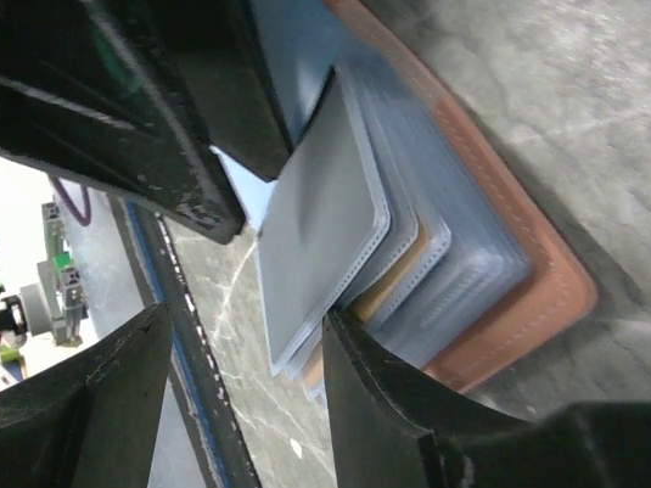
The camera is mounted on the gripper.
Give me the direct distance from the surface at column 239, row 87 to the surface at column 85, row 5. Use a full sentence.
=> In the real scene, the surface at column 239, row 87 and the surface at column 85, row 5 are separated by 60 mm, point to point.
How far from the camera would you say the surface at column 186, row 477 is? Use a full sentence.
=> By my estimate, the surface at column 186, row 477 is 465 mm from the camera.
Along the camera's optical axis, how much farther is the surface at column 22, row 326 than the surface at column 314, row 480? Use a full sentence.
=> The front-to-back separation from the surface at column 314, row 480 back to the surface at column 22, row 326 is 801 mm.
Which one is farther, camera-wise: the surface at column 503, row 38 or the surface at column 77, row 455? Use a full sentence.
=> Of the surface at column 503, row 38 and the surface at column 77, row 455, the more distant from the viewpoint is the surface at column 503, row 38.
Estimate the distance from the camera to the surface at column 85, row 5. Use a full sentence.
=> The camera sees the surface at column 85, row 5 at a depth of 110 mm.
